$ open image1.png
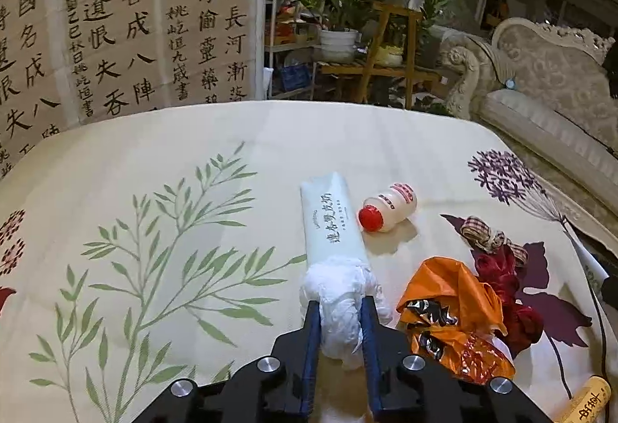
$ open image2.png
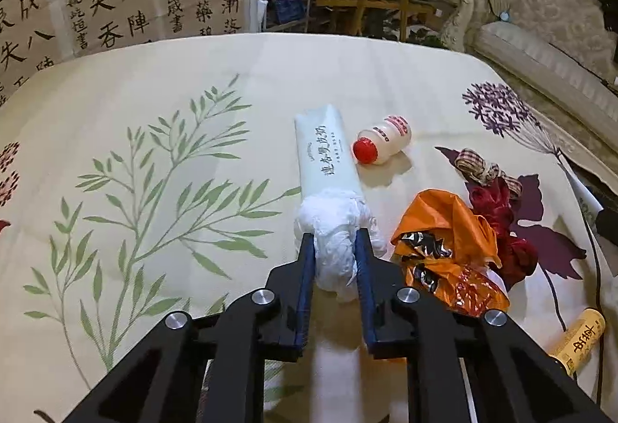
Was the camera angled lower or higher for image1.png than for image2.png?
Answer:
Higher
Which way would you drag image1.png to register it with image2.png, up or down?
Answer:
Up
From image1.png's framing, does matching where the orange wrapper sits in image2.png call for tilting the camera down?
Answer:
Yes
